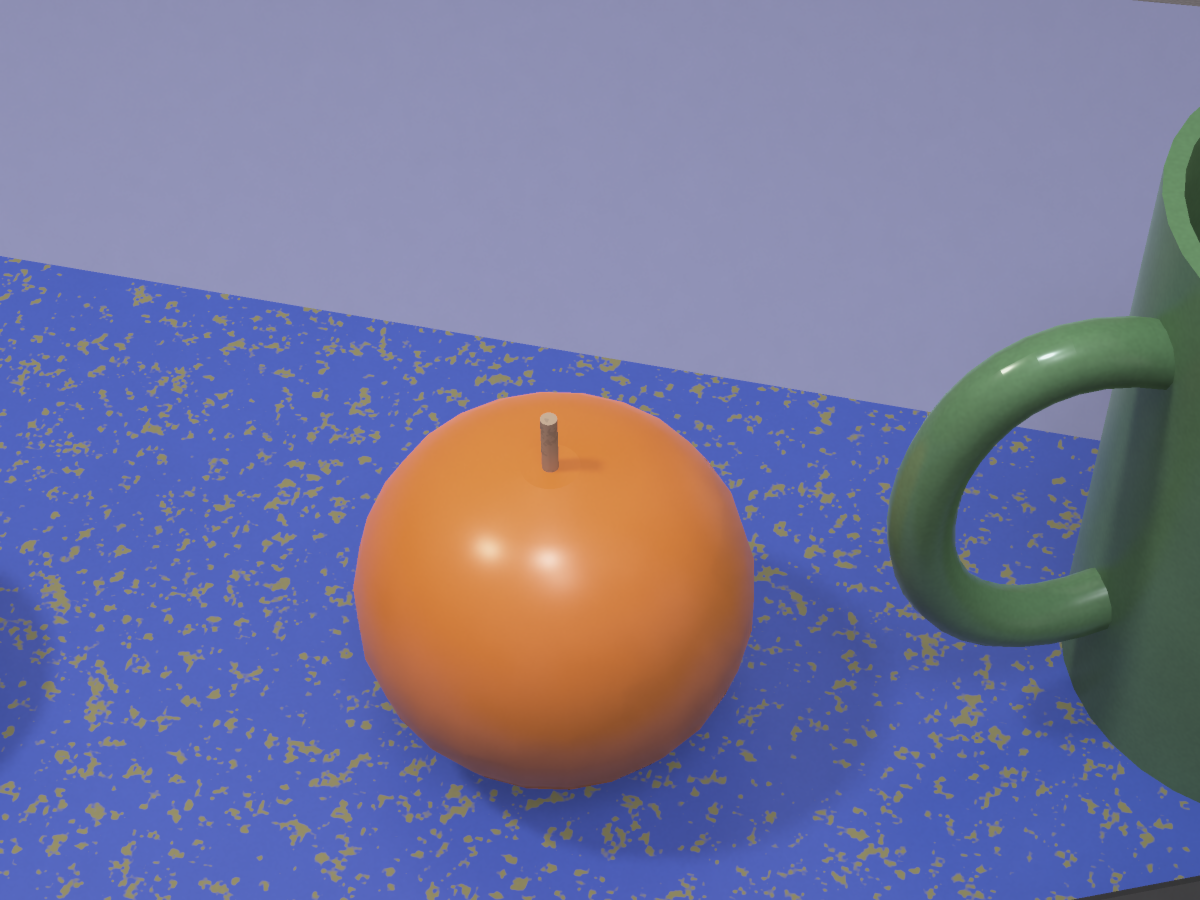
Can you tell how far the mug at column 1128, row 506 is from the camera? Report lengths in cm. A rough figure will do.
33 cm.
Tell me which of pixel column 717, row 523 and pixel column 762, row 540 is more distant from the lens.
Pixel column 762, row 540.
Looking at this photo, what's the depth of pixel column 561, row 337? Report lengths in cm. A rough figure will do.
43 cm.
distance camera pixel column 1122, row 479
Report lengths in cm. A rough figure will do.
33 cm.
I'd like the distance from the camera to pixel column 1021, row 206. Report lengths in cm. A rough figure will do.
45 cm.
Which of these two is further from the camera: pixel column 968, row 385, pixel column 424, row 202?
Pixel column 424, row 202.
